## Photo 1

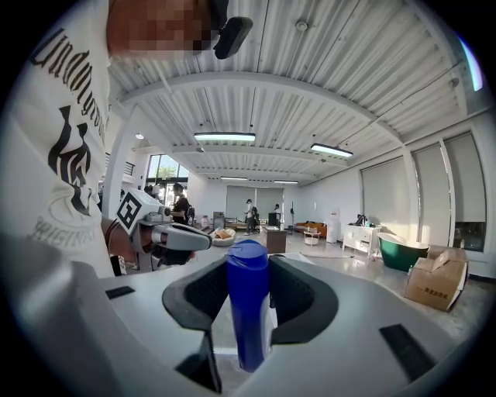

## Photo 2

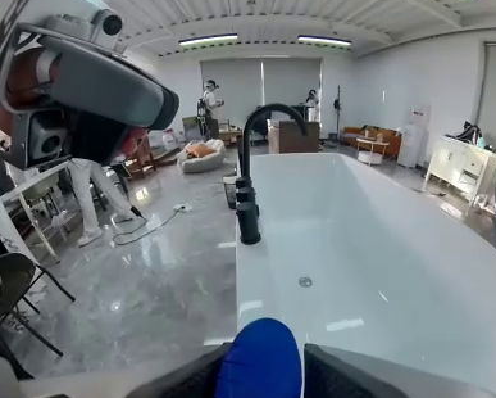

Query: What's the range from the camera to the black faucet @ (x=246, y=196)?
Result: 0.49m
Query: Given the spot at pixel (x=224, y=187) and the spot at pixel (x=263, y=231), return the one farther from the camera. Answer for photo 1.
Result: The spot at pixel (x=224, y=187)
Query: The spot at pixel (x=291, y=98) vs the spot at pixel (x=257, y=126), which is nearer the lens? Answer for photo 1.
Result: The spot at pixel (x=291, y=98)
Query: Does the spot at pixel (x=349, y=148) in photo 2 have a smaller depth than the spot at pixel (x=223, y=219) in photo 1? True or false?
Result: True
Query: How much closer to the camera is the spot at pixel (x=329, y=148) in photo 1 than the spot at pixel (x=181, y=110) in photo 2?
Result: 3.54m
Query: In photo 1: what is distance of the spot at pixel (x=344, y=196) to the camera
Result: 3.74m
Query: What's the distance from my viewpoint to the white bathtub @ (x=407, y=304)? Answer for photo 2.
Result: 0.54m
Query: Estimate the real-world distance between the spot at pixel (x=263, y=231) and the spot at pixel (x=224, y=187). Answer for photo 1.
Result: 4.33m
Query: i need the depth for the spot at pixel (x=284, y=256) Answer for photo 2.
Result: 1.07m
